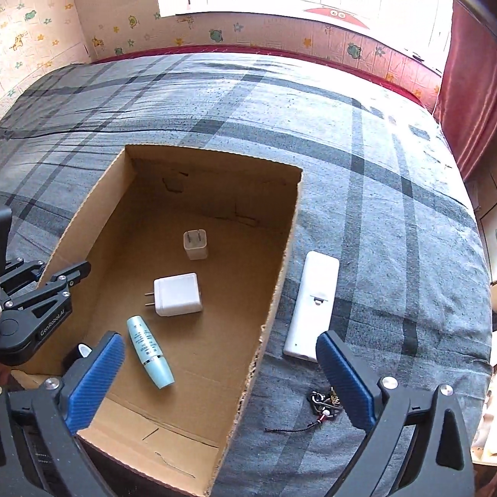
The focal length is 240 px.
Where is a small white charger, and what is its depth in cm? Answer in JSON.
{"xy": [195, 245], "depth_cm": 27.5}
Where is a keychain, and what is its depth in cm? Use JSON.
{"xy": [322, 405], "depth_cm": 21.2}
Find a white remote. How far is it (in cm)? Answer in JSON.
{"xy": [311, 306], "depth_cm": 25.2}
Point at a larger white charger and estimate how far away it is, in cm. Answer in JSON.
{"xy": [177, 294], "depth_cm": 25.1}
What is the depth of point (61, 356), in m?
0.220
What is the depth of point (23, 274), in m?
0.170
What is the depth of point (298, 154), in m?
0.373
